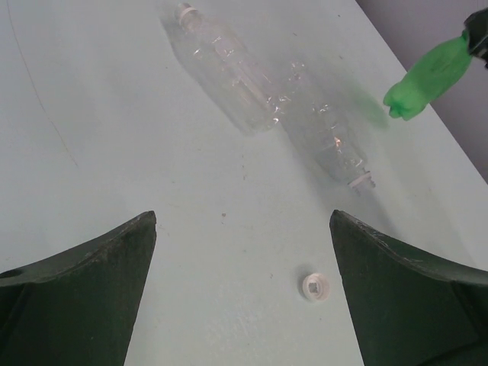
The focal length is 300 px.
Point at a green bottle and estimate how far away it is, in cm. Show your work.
Location: (439, 69)
Opposite edges: (418, 62), (443, 92)
Size in the image = √((443 − 418)² + (92 − 62)²) = 39 px
Real size ≈ 5.5 cm
Distance = focal length × real size ÷ size in the image = 300 × 5.5 ÷ 39 = 42.3 cm
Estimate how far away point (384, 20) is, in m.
0.71
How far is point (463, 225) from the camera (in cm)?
48.3
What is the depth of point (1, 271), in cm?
24.2
